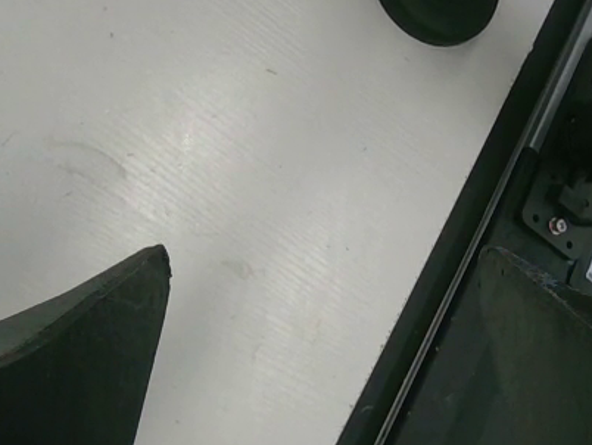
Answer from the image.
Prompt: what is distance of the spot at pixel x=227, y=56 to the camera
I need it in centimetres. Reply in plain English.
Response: From the viewpoint of this photo, the spot at pixel x=227, y=56 is 37.3 cm away.

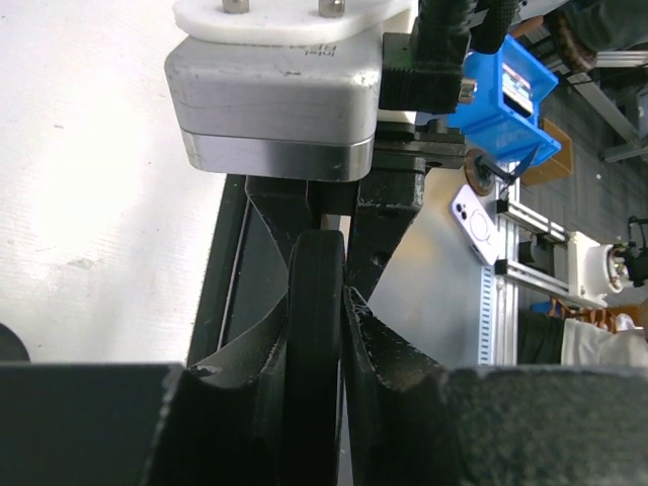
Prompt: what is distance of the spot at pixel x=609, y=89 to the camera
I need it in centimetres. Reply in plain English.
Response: From the viewpoint of this photo, the spot at pixel x=609, y=89 is 316.9 cm away.

